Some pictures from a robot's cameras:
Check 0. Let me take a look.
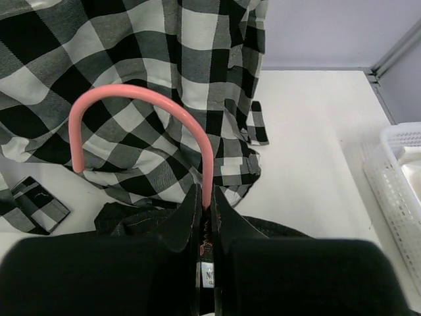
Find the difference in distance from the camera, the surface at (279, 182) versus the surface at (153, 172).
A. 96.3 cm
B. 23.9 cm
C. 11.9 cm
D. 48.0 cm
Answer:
C
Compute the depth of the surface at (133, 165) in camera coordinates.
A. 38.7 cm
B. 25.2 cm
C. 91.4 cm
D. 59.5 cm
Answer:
A
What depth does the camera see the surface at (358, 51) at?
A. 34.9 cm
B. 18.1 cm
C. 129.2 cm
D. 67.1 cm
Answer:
D
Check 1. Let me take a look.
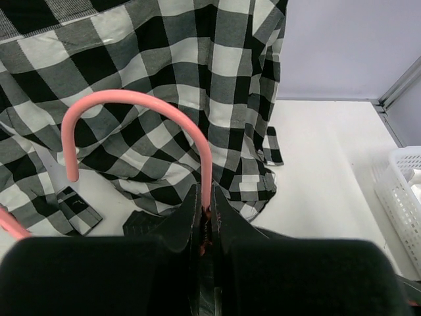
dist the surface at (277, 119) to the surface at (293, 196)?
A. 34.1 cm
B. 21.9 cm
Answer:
B
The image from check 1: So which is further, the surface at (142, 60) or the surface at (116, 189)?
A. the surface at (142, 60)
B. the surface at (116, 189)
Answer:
B
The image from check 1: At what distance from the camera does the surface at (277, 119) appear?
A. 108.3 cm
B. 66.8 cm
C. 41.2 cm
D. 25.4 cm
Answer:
B
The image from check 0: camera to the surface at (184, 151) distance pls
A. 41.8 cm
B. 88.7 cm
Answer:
A
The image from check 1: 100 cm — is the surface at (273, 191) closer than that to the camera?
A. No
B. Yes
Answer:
B
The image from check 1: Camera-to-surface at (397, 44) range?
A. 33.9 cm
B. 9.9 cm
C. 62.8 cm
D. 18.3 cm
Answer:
C
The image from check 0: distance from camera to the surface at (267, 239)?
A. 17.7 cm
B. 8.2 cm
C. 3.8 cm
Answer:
C
